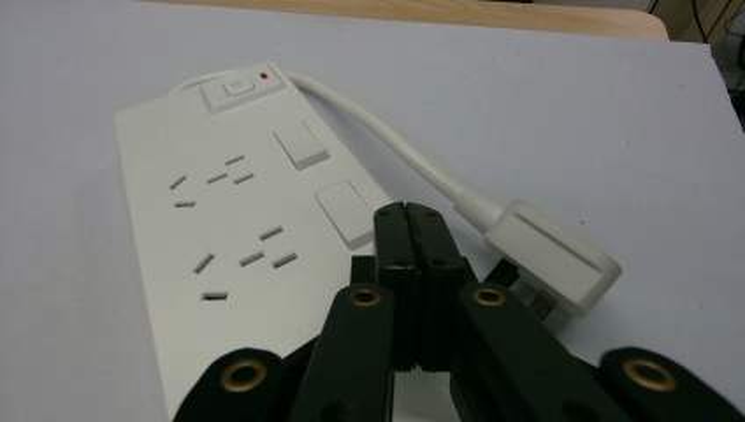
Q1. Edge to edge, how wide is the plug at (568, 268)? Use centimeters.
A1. 1.6 cm

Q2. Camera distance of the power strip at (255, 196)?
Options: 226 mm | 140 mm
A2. 140 mm

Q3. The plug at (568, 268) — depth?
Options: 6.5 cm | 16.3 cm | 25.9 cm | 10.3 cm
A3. 10.3 cm

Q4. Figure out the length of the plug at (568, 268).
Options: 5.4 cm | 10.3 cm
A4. 5.4 cm

